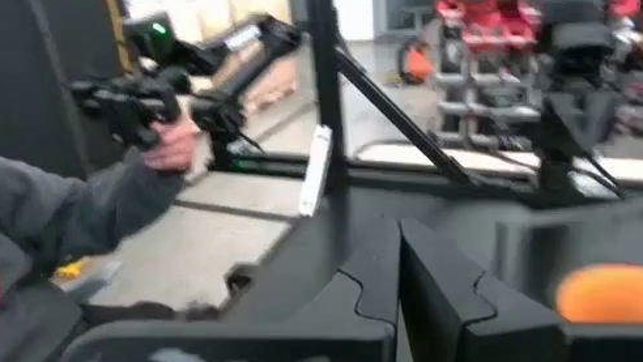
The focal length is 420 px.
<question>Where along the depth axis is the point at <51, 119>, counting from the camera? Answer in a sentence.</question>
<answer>The scene depth at the point at <51, 119> is 7.1 feet.</answer>
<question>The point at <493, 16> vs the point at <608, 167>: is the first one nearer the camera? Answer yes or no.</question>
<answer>No</answer>
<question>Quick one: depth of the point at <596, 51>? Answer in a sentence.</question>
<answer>The point at <596, 51> is at a depth of 1.3 feet.</answer>
